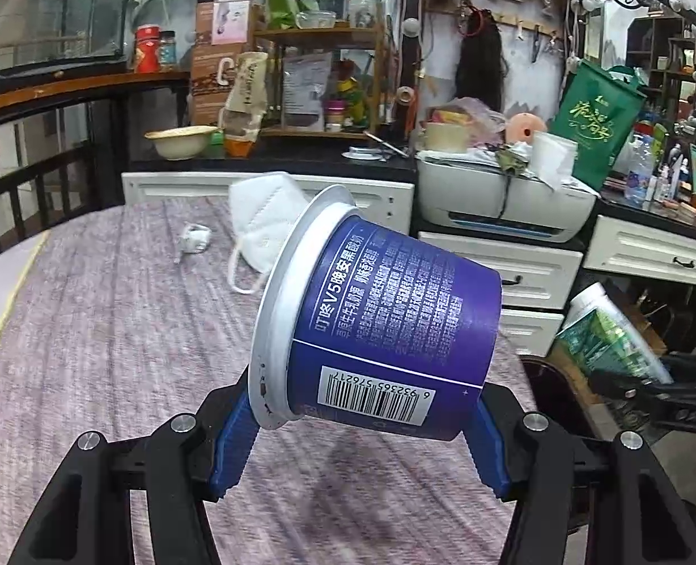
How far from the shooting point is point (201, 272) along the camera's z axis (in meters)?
0.371

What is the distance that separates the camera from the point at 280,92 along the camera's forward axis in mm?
872

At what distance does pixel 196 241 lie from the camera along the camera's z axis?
405 millimetres

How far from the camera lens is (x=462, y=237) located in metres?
0.745

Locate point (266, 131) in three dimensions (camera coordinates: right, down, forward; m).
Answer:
(-0.225, -0.410, 0.870)

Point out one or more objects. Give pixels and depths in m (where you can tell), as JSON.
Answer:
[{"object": "small crumpled wrapper", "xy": [195, 239], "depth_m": 0.400}, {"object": "round table", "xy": [104, 339], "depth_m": 0.260}, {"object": "printer", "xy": [506, 202], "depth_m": 0.642}, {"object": "white face mask", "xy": [262, 225], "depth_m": 0.367}, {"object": "purple yogurt cup", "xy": [388, 328], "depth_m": 0.088}, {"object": "white bottle", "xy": [609, 339]}]

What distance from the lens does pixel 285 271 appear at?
9.0cm

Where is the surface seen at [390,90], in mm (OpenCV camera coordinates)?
(119, -553, 895)

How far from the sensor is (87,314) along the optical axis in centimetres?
28.5

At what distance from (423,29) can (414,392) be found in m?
1.079

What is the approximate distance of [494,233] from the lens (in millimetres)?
732

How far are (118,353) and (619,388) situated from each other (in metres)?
0.382

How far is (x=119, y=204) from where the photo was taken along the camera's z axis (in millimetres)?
1198

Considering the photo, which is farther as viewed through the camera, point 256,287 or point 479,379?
point 256,287

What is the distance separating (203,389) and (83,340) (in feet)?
0.480

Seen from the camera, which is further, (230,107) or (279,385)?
(230,107)

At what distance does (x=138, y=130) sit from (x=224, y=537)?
147.7cm

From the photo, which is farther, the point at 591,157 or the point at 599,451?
the point at 591,157
